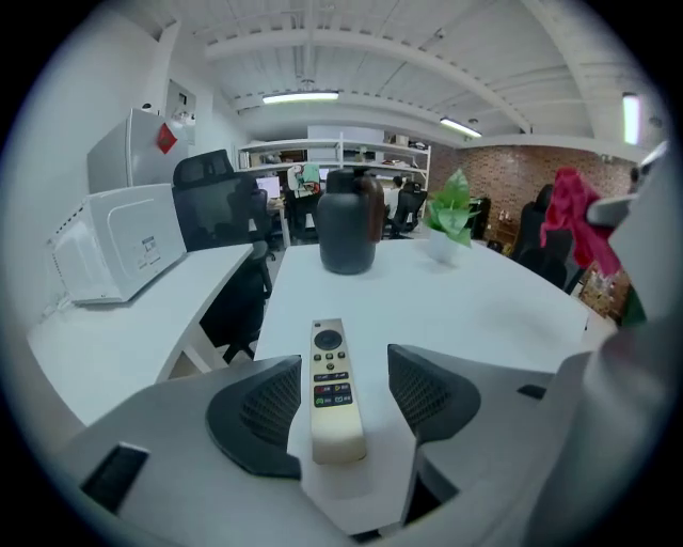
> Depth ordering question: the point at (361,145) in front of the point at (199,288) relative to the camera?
no
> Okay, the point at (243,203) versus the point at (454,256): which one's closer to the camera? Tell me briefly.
The point at (454,256), I think.
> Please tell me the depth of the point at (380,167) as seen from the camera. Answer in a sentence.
I'd estimate 110.2 inches.
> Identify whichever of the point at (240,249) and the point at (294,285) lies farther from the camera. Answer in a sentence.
The point at (240,249) is further.
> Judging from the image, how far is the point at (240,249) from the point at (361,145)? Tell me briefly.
Somewhere around 129.4 inches.
